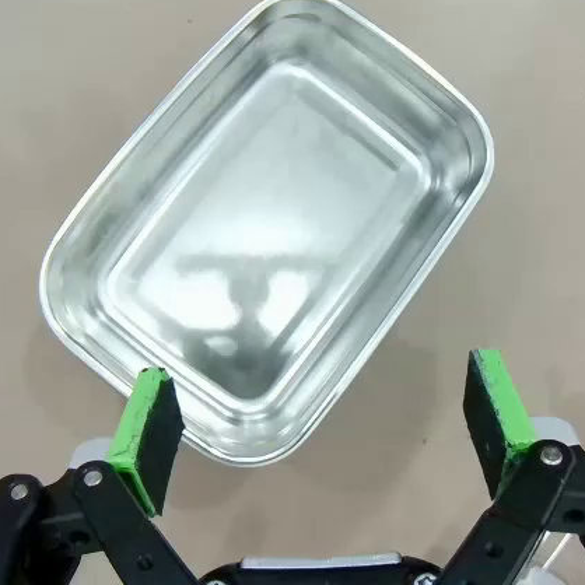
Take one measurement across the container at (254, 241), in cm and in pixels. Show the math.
Actual size ≈ 14.9 cm
Opposite edges: (140, 127), (395, 319)
Size in the image = √((395 − 140)² + (319 − 127)²) = 319 px
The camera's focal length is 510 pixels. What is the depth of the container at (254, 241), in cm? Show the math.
Distance = focal length × actual size ÷ size in the image = 510 × 14.9 ÷ 319 = 23.8 cm
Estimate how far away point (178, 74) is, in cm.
25.1
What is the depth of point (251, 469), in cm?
24.3
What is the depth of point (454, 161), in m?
0.27
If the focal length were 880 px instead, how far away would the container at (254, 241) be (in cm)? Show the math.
Distance = focal length × actual size ÷ size in the image = 880 × 14.9 ÷ 319 = 41.1 cm
